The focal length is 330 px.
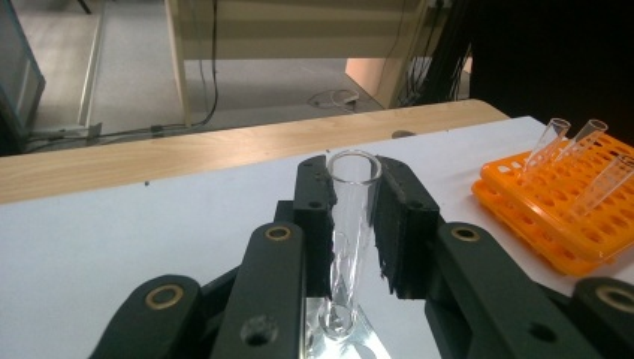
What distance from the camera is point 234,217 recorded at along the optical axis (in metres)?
0.295

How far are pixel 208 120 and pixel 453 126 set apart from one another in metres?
1.344

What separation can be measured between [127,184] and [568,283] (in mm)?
418

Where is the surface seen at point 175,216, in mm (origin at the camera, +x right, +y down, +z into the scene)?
(-124, 32, 286)

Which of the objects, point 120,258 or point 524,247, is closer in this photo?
point 120,258

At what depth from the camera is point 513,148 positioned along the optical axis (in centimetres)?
46.4

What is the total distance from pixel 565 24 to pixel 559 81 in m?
0.169

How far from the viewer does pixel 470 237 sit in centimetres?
7.4

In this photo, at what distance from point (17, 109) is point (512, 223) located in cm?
160.8

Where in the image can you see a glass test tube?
(347, 225)

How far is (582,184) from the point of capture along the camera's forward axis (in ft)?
1.091

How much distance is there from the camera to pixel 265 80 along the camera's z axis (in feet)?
6.926

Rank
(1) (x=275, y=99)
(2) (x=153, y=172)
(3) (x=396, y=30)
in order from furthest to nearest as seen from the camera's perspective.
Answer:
(1) (x=275, y=99)
(3) (x=396, y=30)
(2) (x=153, y=172)

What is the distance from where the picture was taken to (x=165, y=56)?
216.5 cm

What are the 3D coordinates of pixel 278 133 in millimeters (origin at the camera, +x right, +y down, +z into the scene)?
(-52, -63, 445)

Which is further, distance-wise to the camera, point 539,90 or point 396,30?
point 396,30

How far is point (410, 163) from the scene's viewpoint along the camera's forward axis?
0.400 meters

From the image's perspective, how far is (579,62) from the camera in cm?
98.1
